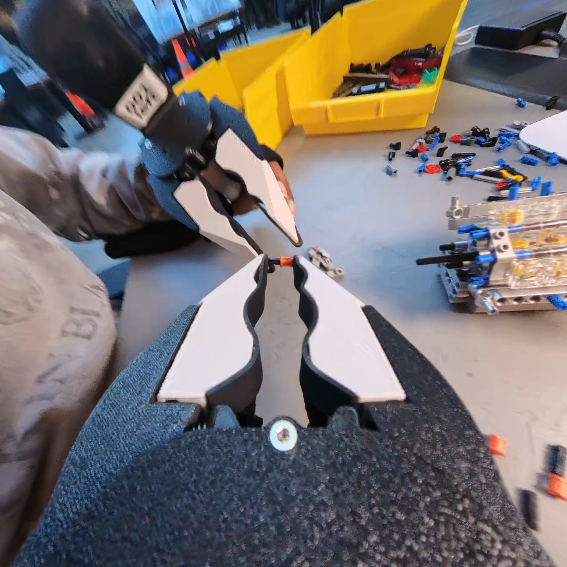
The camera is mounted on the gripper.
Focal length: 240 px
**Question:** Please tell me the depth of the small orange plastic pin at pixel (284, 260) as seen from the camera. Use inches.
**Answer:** 6.0

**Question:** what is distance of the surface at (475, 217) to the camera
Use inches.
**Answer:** 6.6

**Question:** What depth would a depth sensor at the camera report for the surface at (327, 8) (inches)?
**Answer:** 86.6

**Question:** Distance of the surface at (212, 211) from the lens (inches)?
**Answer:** 7.1

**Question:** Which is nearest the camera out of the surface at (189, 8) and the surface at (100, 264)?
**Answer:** surface at (100, 264)

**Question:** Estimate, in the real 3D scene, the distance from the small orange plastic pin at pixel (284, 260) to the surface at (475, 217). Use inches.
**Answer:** 5.4

